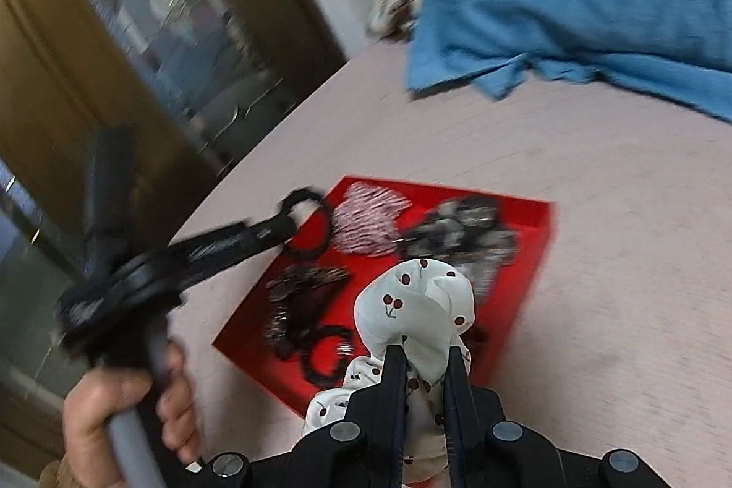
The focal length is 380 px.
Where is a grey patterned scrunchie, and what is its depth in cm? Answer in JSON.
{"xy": [468, 227], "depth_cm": 29.1}
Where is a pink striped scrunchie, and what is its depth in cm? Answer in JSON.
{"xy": [366, 218], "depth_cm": 35.7}
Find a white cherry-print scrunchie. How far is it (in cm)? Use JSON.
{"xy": [418, 307], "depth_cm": 12.2}
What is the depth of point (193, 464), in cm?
16.7
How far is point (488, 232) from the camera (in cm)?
29.0
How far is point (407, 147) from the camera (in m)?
0.481
